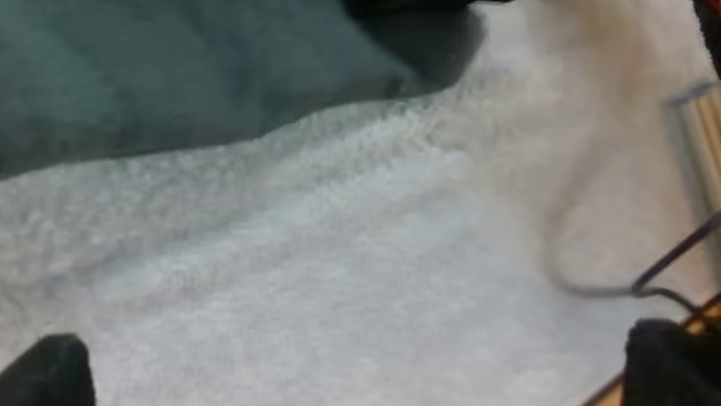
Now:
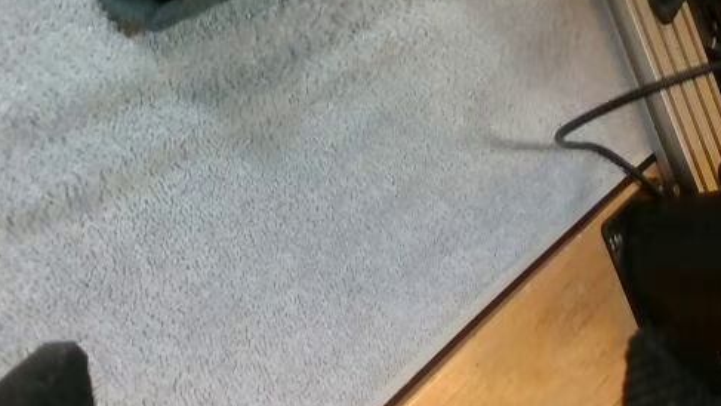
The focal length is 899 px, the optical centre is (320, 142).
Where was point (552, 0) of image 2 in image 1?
[631, 136]
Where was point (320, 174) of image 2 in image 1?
[406, 286]
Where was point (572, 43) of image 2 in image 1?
[648, 178]
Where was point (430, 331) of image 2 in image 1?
out of view
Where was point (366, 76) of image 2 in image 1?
[454, 196]
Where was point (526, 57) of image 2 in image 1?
[604, 188]
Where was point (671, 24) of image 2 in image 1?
out of view
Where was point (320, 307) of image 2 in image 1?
out of view
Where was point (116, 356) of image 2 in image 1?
out of view
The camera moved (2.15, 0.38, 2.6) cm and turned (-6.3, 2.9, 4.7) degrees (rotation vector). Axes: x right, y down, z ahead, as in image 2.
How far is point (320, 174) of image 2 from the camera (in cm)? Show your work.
Same point in image 1: (406, 286)
Lens distortion: small
Corrected for the turn = (406, 286) rotated by (6.3, -2.9, -4.7) degrees = (367, 180)
Disparity in x = 367 − 320 = 47 px
Pixels from centre = 367 − 320 = 47 px
Depth = (focal length × move right − pixels from centre × move ahead) / disparity = (899 × 2.15 − 47 × 2.6) / 47 = (1932.85 − 122.2) / 47 = 1810.65 / 47 = 38.5 cm
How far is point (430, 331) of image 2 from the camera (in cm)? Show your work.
Same point in image 1: out of view, so can't triangulate
Depth by eye ≈ 41.6 cm
